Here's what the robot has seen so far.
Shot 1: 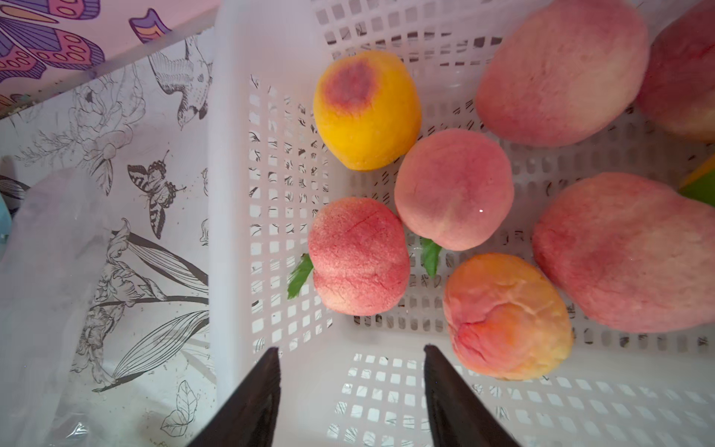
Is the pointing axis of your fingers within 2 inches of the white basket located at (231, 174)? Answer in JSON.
{"value": false}
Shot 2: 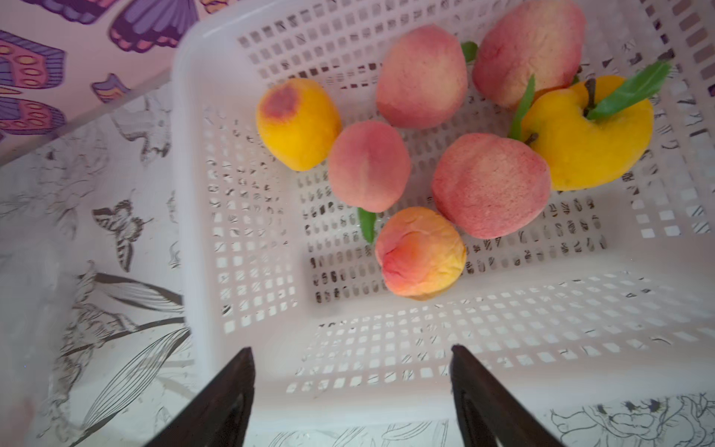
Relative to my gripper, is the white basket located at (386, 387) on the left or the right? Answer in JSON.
{"value": "right"}
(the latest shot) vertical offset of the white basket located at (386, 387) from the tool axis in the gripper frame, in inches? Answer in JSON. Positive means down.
{"down_in": 2.1}
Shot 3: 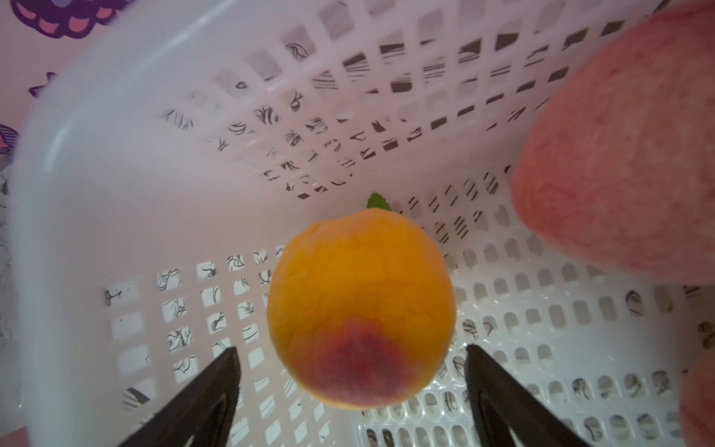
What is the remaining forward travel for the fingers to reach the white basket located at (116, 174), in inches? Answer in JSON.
{"value_in": 0.5}
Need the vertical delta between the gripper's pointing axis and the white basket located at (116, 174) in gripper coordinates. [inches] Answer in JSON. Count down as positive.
{"down_in": -2.5}
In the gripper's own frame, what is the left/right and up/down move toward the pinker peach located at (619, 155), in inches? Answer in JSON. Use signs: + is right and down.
{"right_in": 2.6, "down_in": -2.9}
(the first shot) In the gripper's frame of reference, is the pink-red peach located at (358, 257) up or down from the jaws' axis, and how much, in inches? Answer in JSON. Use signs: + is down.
{"down_in": -0.2}
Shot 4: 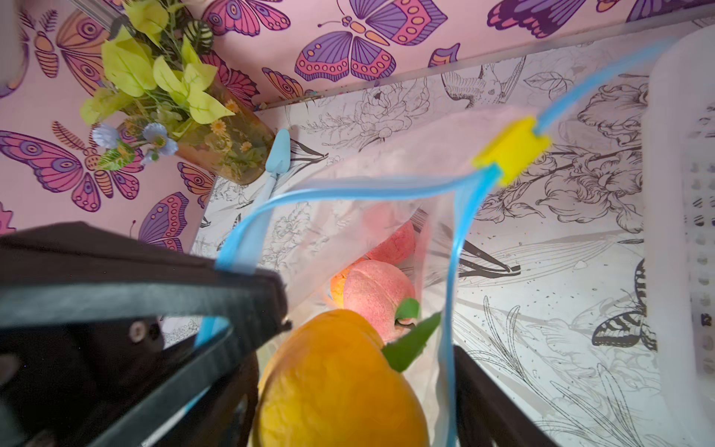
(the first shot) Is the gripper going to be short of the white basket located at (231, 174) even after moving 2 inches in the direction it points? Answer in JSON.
{"value": true}
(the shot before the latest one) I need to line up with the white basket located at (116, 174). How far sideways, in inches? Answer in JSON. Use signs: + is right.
{"right_in": -2.9}
